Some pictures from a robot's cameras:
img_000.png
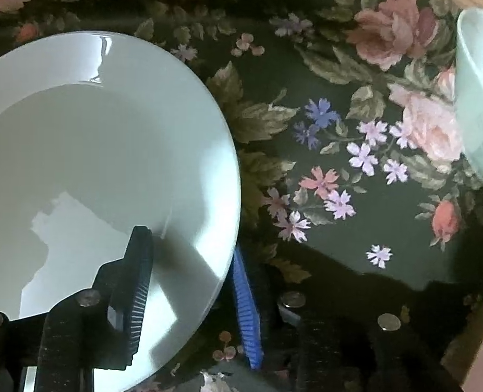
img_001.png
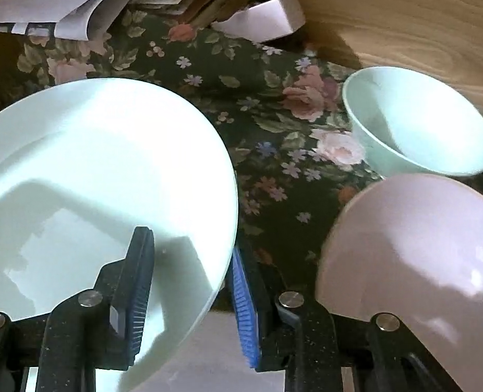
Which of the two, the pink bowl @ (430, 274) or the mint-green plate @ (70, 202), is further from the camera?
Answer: the pink bowl
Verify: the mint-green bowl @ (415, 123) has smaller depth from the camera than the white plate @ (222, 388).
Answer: nope
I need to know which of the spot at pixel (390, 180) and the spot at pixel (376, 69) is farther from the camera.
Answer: the spot at pixel (376, 69)
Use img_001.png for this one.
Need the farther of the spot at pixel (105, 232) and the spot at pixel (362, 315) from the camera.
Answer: the spot at pixel (362, 315)
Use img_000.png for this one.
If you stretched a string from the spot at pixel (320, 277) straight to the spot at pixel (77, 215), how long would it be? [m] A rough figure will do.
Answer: 0.09 metres
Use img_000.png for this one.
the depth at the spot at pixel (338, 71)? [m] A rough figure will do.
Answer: 0.14 metres
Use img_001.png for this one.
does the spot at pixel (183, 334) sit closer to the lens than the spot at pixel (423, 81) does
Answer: yep
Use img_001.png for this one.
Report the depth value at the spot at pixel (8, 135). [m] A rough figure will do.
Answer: 0.16 metres
